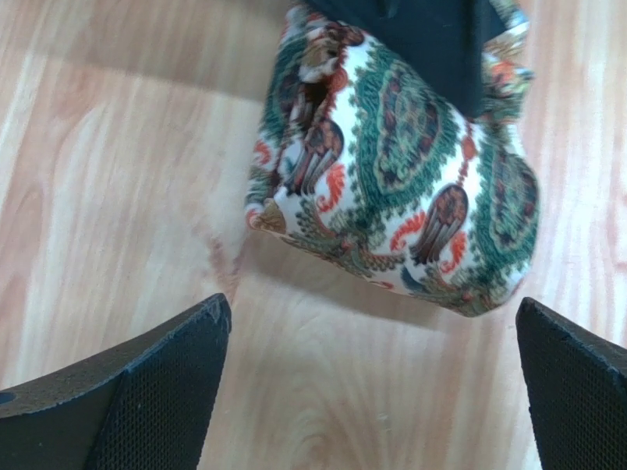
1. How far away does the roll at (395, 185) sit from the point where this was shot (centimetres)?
11.3 centimetres
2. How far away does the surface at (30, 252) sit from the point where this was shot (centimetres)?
16.4 centimetres
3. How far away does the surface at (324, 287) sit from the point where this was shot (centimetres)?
16.1 centimetres
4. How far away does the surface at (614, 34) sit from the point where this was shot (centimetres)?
17.3 centimetres
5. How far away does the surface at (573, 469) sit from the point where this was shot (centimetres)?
9.9 centimetres
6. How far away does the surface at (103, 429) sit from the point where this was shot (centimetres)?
8.5 centimetres
